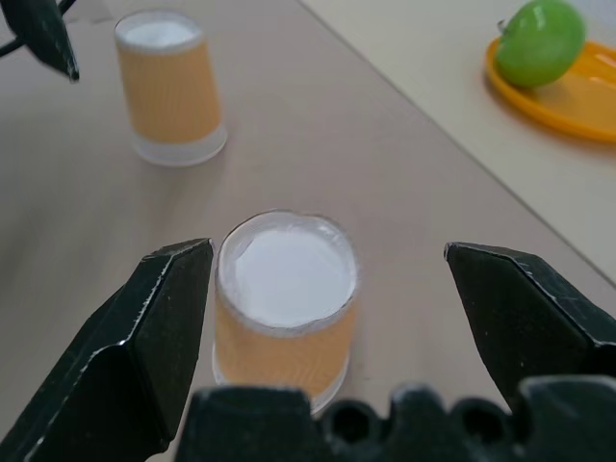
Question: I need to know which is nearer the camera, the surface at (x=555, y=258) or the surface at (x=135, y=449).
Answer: the surface at (x=135, y=449)

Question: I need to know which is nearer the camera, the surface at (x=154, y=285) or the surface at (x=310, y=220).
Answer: the surface at (x=154, y=285)

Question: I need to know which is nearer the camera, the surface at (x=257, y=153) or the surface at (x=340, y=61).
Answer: the surface at (x=257, y=153)

